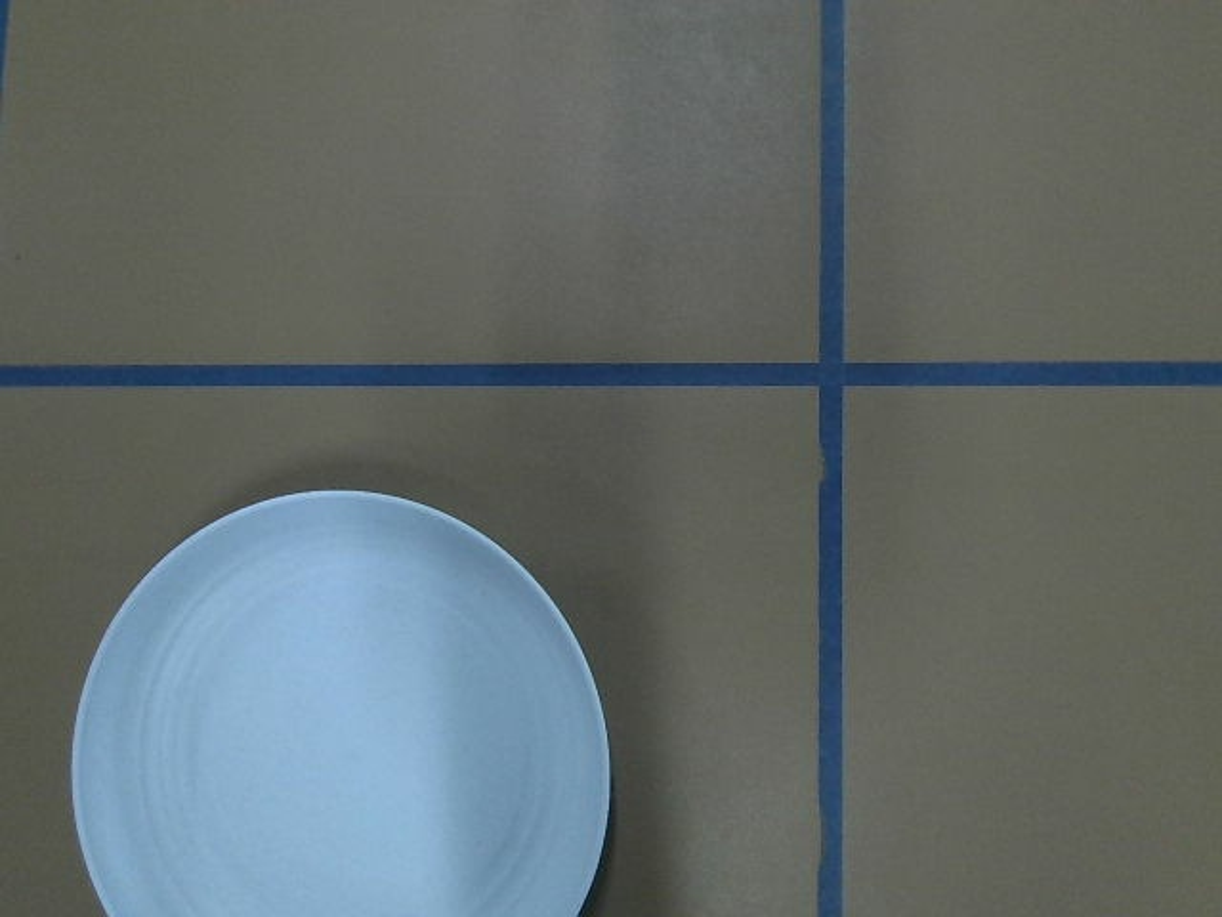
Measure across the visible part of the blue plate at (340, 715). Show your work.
Actual size ≈ 22.5 cm
Opposite edges: (81, 703), (598, 703)
Apparent size = 598 − 81 = 517 px
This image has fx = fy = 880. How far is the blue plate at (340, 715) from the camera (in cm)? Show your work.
Depth = focal length × actual size ÷ apparent size = 880 × 22.5 ÷ 517 = 38.3 cm
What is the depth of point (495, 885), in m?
0.376
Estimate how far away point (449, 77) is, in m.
0.405
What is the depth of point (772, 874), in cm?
37.0
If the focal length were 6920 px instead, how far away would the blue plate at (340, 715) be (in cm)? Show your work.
Depth = focal length × actual size ÷ apparent size = 6920 × 22.5 ÷ 517 = 301.2 cm
